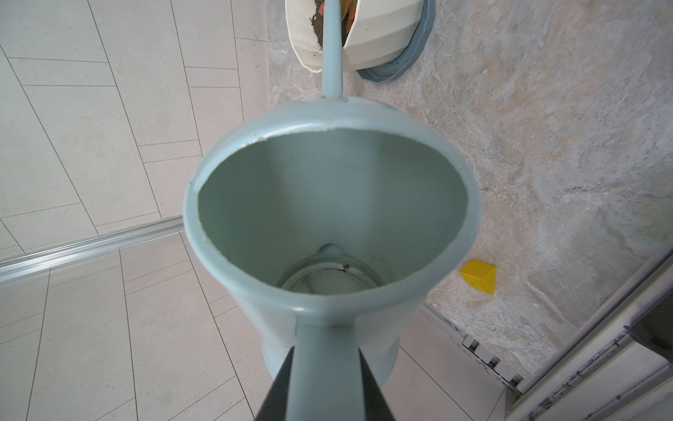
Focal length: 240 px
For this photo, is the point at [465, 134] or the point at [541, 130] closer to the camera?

point at [541, 130]

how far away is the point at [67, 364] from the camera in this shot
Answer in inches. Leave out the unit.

14.2

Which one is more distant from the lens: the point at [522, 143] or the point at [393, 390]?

point at [393, 390]

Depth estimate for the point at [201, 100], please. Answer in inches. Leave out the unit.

22.6

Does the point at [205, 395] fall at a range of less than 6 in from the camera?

no

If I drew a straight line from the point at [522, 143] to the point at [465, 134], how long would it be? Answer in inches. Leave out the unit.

2.3

